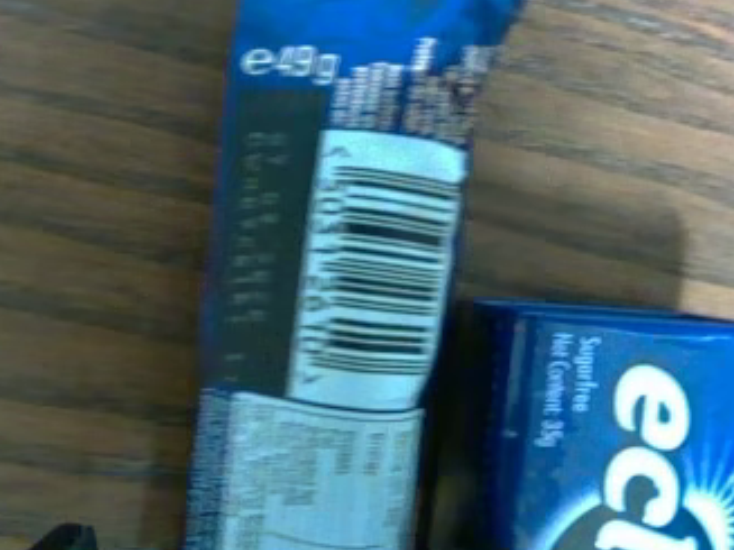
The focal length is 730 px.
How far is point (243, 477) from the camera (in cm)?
8.8
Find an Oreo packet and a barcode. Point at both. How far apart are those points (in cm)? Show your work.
Oreo packet: pixel (380, 5), depth ≈ 8.4 cm
Barcode: pixel (384, 212), depth ≈ 8.1 cm
Difference in the image plane ≈ 2.4 cm
Depth difference = 8.4 − 8.1 = 0.3 cm
Total distance = √(difference in the image plane² + depth difference²) = √(2.4² + 0.3²) = 2.4 cm
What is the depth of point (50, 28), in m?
0.099
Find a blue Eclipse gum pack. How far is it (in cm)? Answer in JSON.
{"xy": [620, 427], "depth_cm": 9.2}
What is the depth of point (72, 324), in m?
0.104
